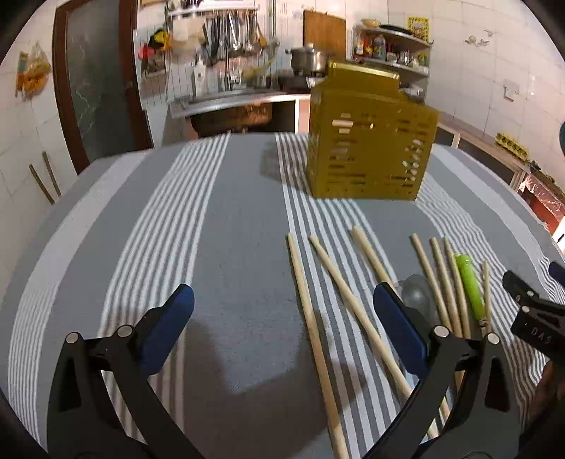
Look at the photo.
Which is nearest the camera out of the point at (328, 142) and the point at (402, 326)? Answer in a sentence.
It looks like the point at (402, 326) is nearer.
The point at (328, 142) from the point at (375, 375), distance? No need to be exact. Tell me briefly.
Close to 22 centimetres.
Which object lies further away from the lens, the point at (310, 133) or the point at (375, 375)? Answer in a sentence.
The point at (310, 133) is further away.
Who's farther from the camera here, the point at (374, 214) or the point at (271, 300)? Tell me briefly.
the point at (374, 214)
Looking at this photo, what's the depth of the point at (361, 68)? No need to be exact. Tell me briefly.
22 centimetres.
